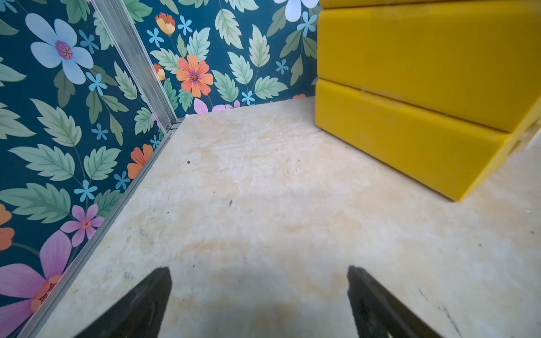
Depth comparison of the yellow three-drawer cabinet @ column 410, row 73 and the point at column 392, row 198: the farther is the point at column 392, row 198.
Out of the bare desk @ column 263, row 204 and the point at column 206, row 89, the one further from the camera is the point at column 206, row 89.
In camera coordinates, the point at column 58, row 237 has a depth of 277 millimetres.
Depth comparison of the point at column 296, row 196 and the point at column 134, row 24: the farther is the point at column 134, row 24.
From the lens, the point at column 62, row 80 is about 303 millimetres away.
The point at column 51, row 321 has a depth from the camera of 186 millimetres.
